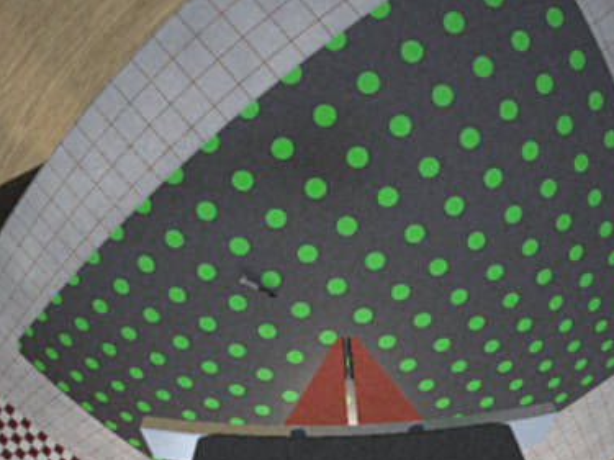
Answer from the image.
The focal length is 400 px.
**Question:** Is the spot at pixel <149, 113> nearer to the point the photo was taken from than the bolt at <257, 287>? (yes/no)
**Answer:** yes

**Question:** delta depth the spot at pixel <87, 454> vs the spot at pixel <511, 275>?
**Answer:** 10.3 cm

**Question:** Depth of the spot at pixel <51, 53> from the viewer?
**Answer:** 81.4 cm

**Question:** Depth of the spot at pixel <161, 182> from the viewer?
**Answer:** 22.7 cm

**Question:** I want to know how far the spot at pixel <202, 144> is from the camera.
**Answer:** 21.7 cm

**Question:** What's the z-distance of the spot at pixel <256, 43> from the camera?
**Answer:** 19.5 cm

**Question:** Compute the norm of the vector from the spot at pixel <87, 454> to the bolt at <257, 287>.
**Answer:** 31.3 cm

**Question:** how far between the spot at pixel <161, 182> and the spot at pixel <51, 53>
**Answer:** 91.5 cm

